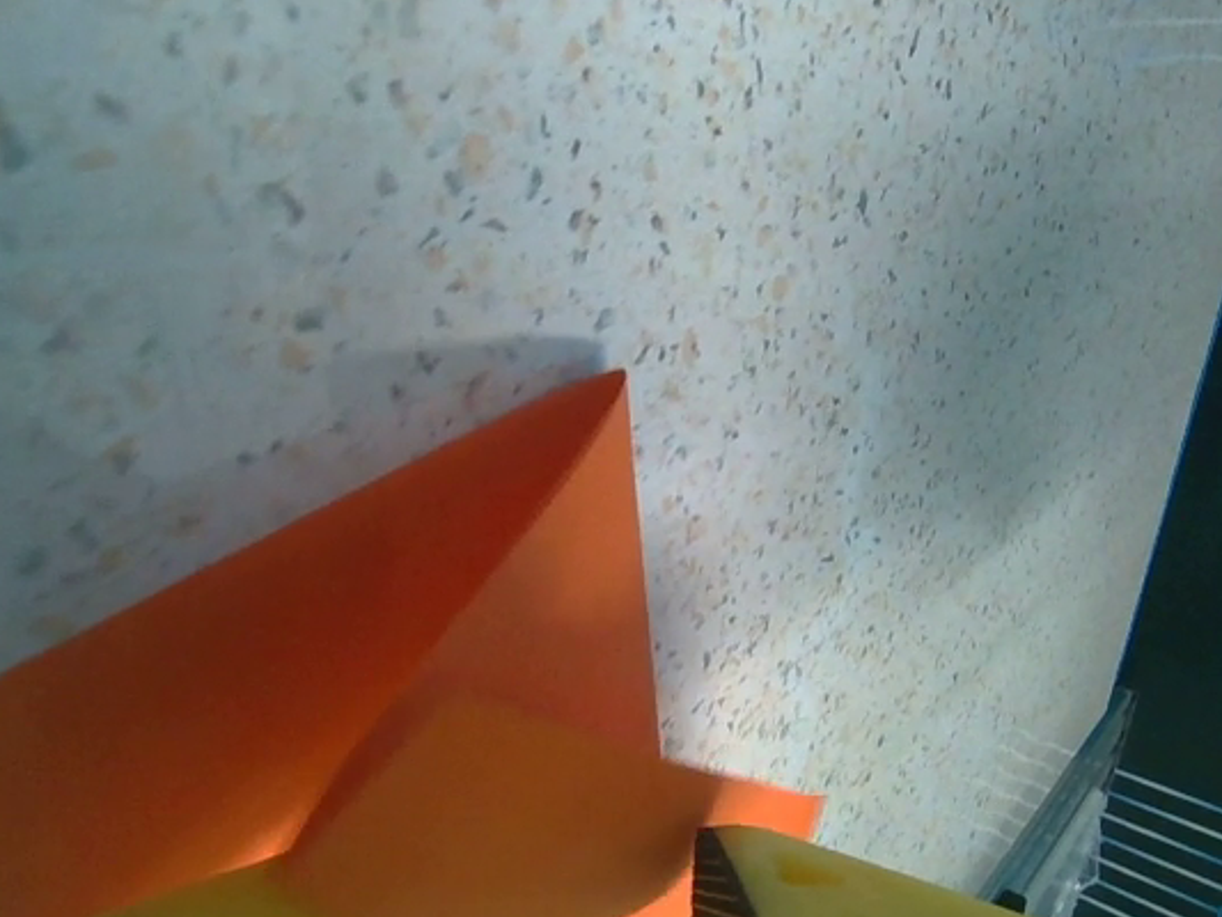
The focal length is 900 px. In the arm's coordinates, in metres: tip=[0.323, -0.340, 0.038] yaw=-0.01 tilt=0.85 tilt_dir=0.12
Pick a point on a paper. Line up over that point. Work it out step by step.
Paper: pixel (491, 860)
Spot straight below the gripper: (569, 865)
Gap right in the image ≈ -0.012 m
Gap up in the image ≈ 0.010 m
Image right, in the arm's axes = (cos(yaw), sin(yaw)) = (cos(-0.01), sin(-0.01)) = (1.000, -0.010)
Image up, in the arm's axes = (-sin(yaw), cos(yaw)) = (0.010, 1.000)
Move = gap right × image right + gap up × image up = -0.012 × (1.000, -0.010) + 0.010 × (0.010, 1.000) = (-0.012, 0.010) m
Target = tip + move = (0.323, -0.340) + (-0.012, 0.010) = (0.311, -0.330) m
Distance to move = √((-0.012)² + 0.010²) = 0.016 m
Already lined up (within 0.02 m)? 0.016 < 0.02, so yes
